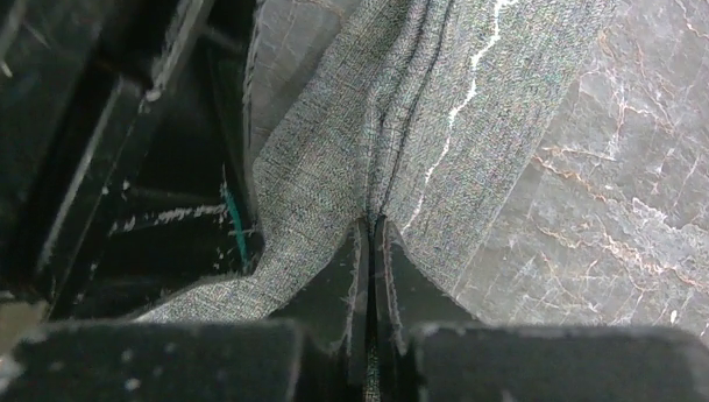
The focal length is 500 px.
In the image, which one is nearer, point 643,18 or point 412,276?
point 412,276

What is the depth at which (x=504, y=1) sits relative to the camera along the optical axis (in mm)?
186

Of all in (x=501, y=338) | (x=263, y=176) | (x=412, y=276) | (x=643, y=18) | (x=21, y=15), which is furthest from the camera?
(x=643, y=18)

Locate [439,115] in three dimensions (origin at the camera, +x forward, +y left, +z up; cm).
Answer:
(18.5, -3.2, 3.2)

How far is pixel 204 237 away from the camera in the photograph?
13.2 cm

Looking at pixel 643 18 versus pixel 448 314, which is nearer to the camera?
pixel 448 314

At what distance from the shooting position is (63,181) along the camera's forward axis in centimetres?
8.0

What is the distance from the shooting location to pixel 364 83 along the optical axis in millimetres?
186

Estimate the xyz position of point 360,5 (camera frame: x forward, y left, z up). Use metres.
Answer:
(0.187, -0.002, 0.074)

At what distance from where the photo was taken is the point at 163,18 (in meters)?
0.081

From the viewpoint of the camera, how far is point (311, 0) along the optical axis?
7.40 inches

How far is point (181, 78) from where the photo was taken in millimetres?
102

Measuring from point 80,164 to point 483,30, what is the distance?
0.151m

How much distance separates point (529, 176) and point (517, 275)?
0.140 ft

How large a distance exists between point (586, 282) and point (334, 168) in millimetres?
125

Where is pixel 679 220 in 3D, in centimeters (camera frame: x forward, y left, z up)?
(22.6, -15.1, -0.9)

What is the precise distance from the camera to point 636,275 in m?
0.224

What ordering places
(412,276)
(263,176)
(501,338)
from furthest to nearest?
(263,176) > (412,276) > (501,338)

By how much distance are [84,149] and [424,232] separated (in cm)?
13.3

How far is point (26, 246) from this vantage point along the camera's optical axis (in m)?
0.081

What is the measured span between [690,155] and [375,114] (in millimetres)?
155

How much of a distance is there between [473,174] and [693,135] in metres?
0.117

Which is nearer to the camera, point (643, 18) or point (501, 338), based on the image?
point (501, 338)
